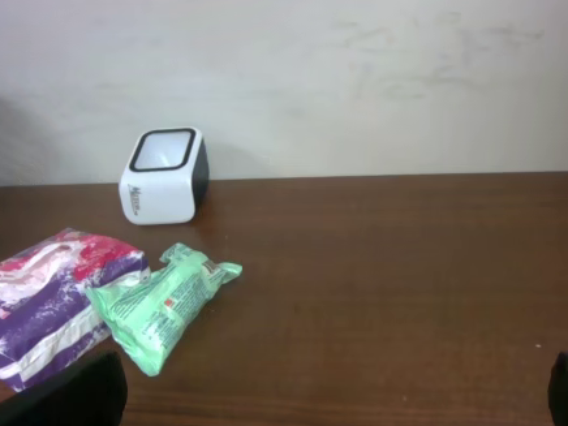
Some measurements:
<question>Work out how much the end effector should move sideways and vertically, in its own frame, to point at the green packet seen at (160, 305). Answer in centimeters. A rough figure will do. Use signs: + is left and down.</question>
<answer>[13, 12]</answer>
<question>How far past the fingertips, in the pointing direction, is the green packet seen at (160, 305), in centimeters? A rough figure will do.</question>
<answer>19</answer>
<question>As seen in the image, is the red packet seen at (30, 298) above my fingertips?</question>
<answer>yes</answer>
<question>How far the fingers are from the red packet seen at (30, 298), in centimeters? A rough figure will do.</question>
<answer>32</answer>
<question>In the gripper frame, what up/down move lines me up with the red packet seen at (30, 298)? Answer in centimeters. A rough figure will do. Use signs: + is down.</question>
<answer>12</answer>
